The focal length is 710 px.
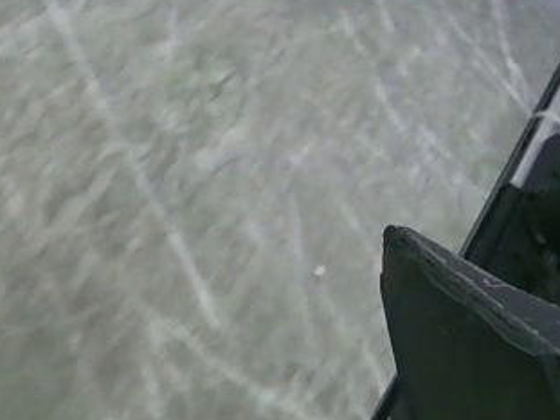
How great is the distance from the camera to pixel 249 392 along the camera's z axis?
396 mm

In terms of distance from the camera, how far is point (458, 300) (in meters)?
0.109

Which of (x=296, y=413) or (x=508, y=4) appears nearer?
(x=296, y=413)

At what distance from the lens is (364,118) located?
0.530 meters

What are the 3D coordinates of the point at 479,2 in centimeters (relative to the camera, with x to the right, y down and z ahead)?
(18.6, -19.5, 67.0)

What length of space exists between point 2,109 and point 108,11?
11.1 centimetres

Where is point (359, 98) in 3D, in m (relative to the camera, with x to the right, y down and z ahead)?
(0.059, -0.085, 0.536)

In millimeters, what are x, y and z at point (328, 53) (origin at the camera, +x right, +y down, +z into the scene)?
(37, -121, 543)

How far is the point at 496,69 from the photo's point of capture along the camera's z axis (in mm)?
635

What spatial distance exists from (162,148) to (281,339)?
5.34 inches

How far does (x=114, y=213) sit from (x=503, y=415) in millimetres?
331

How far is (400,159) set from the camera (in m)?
0.529

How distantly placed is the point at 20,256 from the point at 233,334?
0.126 metres

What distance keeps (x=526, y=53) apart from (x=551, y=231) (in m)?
0.214

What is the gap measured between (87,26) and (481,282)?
0.390m

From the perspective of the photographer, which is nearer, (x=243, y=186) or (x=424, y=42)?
(x=243, y=186)

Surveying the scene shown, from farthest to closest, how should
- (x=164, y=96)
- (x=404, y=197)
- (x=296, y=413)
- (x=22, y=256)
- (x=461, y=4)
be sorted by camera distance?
(x=461, y=4)
(x=404, y=197)
(x=164, y=96)
(x=296, y=413)
(x=22, y=256)

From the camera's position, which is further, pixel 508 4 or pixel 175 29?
pixel 508 4

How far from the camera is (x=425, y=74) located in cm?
58.7

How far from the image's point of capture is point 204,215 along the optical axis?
428 millimetres

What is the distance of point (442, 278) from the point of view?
4.63 inches

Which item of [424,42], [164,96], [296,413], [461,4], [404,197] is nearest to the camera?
[296,413]

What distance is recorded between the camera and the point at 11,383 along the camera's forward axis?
33.8cm
